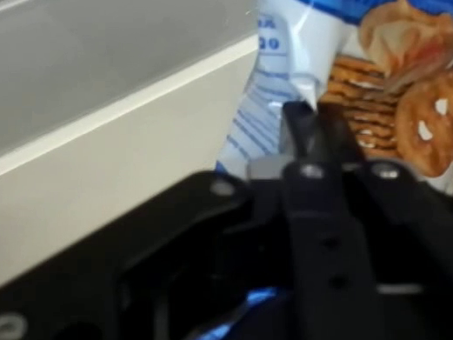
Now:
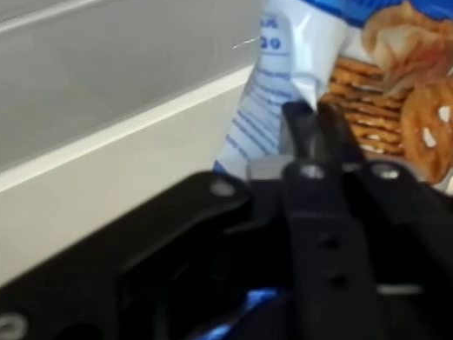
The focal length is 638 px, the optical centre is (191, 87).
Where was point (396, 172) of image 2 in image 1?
on the gripper
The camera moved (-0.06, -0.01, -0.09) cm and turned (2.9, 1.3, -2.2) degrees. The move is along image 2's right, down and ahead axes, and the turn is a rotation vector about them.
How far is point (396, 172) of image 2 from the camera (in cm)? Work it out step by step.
Match in image 1: it moves with the camera, so can't triangulate
Depth ≈ 12.8 cm
